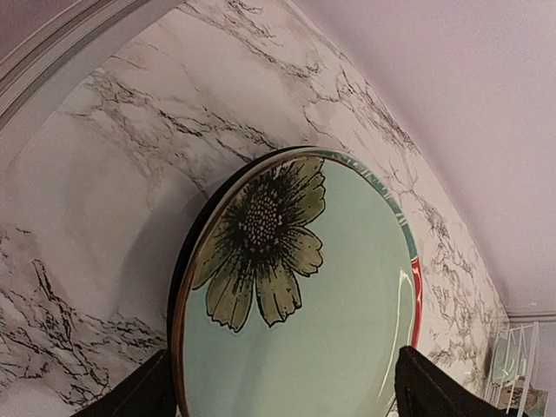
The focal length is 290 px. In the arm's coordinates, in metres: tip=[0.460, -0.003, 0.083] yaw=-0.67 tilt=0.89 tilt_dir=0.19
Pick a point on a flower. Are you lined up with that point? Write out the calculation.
Flower: at (259, 243)
Going straight down, the gripper lands at: (226, 342)
Gap right in the picture ~ 0.019 m
Gap up in the picture ~ 0.049 m
Picture right, in the arm's axes = (cos(yaw), sin(yaw)) = (cos(-0.67), sin(-0.67)) = (0.784, -0.621)
Picture up, in the arm's axes = (-sin(yaw), cos(yaw)) = (0.621, 0.784)
Move = gap right * picture right + gap up * picture up = 0.019 * (0.784, -0.621) + 0.049 * (0.621, 0.784) = (0.045, 0.027) m
Target = tip + move = (0.460, -0.003) + (0.045, 0.027) = (0.505, 0.024) m
Length of the move = sqrt(0.045**2 + 0.027**2) = 0.052 m
Lined up (within 0.02 m)? 0.052 >= 0.02, so no
